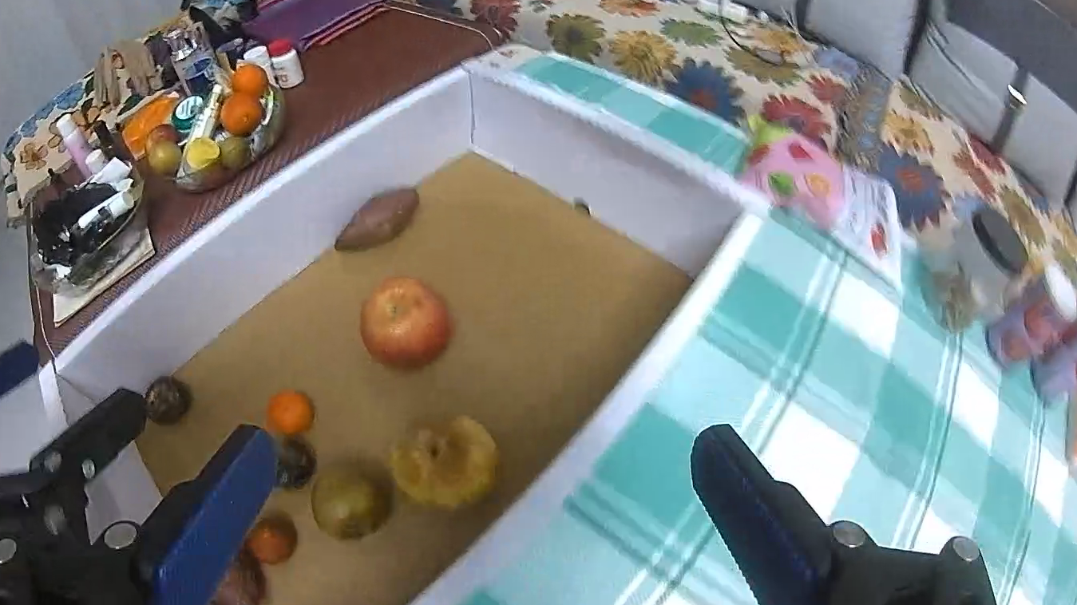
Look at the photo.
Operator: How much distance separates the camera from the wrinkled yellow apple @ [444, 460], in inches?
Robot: Approx. 11.0 inches.
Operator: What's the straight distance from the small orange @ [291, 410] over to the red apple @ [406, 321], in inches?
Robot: Approx. 4.3 inches.
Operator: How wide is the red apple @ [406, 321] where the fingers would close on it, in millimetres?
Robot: Approx. 67 millimetres.
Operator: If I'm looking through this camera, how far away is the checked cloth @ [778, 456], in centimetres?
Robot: Approx. 30.6 centimetres.
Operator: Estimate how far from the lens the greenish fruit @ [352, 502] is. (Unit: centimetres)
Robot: Approx. 27.6 centimetres.
